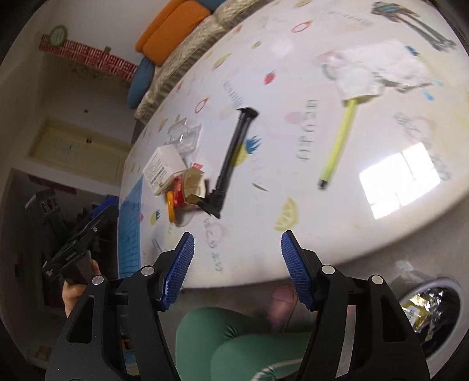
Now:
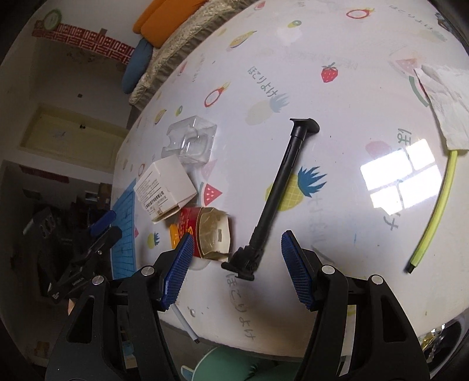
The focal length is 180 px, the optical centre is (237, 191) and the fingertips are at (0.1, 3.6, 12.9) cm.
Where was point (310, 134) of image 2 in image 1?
[253, 118]
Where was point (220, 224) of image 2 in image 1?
[200, 182]
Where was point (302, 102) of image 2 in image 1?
[251, 99]
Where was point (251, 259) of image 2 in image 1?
[216, 198]
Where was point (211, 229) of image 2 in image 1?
[194, 187]
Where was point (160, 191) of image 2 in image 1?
[161, 167]
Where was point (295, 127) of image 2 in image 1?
[241, 113]
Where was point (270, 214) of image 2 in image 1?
[227, 168]
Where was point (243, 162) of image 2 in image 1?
[216, 144]
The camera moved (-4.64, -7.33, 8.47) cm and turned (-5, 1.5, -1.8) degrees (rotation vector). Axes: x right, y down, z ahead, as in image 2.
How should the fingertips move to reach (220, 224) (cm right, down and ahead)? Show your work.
Match in image 1: (200, 182)
Lens distortion: small
Corrected for the turn = (200, 182) rotated by (5, -1.5, 1.8) degrees = (195, 165)
Disparity in y = 165 - 224 = -59 px
Pixels from centre = 165 - 191 = -26 px
Depth = (focal length * move down - pixels from centre * move ahead) / disparity = (180 * (-7.33) - (-26) * 8.47) / (-59) = (-1319.4 - (-220.22)) / (-59) = -1099.18 / (-59) = 18.6 cm
Right of the camera = (x - centre x) * depth / focal length = (220 - 237) * 18.6 / 180 = -1.8 cm
Down from the camera = (y - centre y) * depth / focal length = (224 - 191) * 18.6 / 180 = 3.4 cm
From the fingertips = (right, down, depth) - fingertips = (-1.8, 3.4, 18.6) - (0.1, 3.6, 12.9) = (-1.9, -0.2, 5.7) cm
Between the fingers? no
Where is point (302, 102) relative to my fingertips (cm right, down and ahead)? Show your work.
Match in image 1: (251, 99)
Lens distortion: too large to triangulate
Depth by eye ≈ 16.1 cm
Right of the camera ≈ 6.7 cm
Down from the camera ≈ -9.1 cm
From the fingertips = (right, down, depth) - fingertips = (6.7, -9.1, 16.1) - (0.1, 3.6, 12.9) = (6.6, -12.7, 3.2) cm
Between the fingers? no
